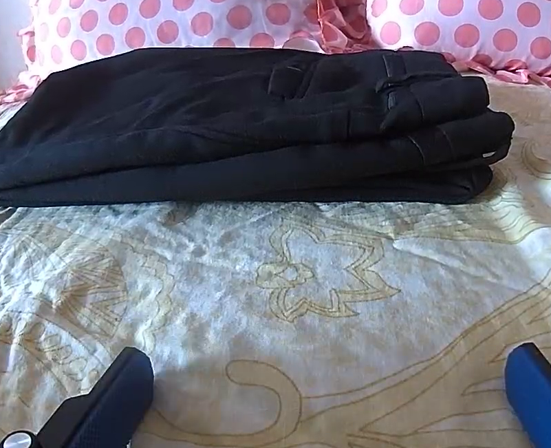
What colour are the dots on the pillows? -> The dots are pink.
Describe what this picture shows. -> Folded black clothing that looks like pants lies on a cream patterned bedspread, with polka-dot pillows behind it and gripper fingers at the lower edges.
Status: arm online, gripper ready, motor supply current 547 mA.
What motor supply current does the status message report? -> The reported motor supply current is 547 mA.
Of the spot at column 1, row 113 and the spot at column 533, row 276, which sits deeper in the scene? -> The farther one is the spot at column 1, row 113.
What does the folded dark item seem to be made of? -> It seems to be made of woven fabric.
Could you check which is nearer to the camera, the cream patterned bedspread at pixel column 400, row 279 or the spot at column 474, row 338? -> The spot at column 474, row 338 is closer to the camera.
